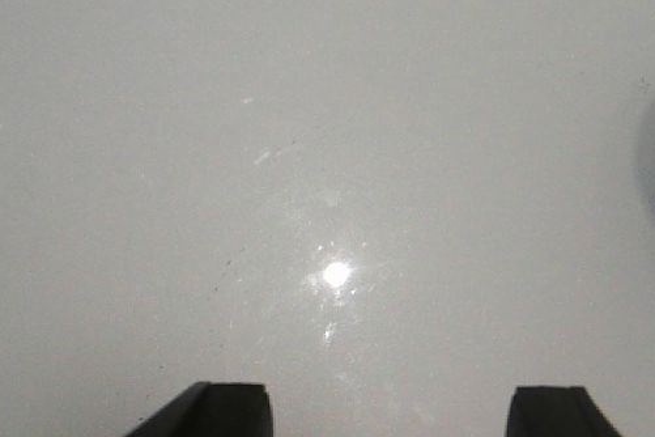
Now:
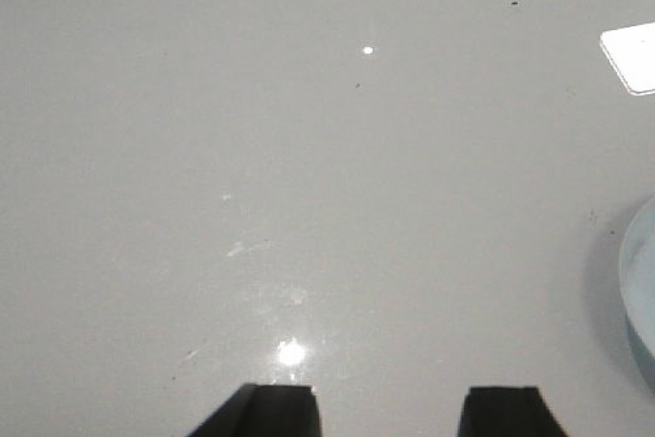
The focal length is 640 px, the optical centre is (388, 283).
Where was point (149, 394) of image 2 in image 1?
[193, 308]
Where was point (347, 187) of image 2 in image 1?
[373, 78]
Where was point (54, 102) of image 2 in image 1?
[60, 16]
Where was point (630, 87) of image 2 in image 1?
out of view
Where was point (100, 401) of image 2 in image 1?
[145, 317]
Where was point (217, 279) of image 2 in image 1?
[248, 187]
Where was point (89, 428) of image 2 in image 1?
[139, 345]
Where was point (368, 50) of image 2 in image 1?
out of view
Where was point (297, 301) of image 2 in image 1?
[331, 204]
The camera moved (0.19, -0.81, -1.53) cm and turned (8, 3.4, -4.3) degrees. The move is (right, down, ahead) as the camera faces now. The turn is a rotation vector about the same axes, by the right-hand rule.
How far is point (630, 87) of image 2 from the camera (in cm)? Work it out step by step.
Same point in image 1: out of view, so can't triangulate
Depth by eye ≈ 49.9 cm
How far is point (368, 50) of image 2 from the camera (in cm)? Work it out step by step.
Same point in image 1: out of view, so can't triangulate
Depth by eye ≈ 53.9 cm
